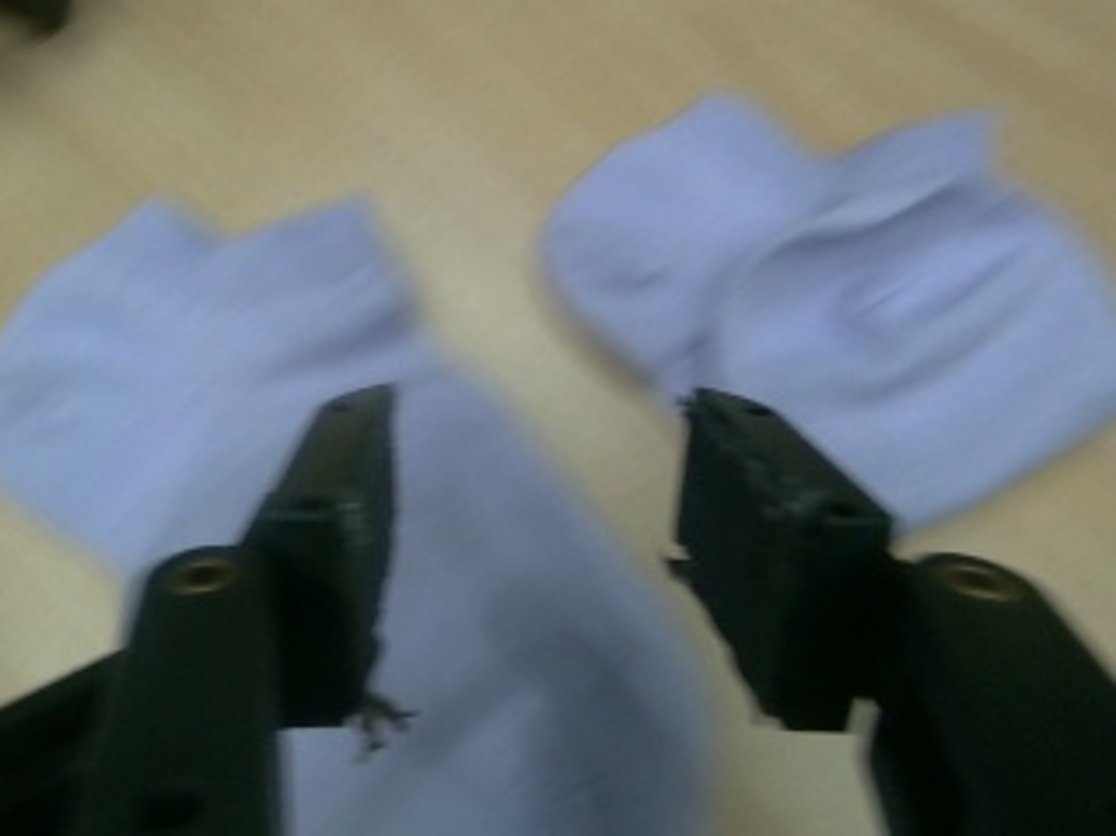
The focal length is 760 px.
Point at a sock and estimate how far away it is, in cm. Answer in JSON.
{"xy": [855, 285], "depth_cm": 16.5}
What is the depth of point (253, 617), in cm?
6.5
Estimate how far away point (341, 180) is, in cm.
18.7
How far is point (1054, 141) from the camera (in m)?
0.191
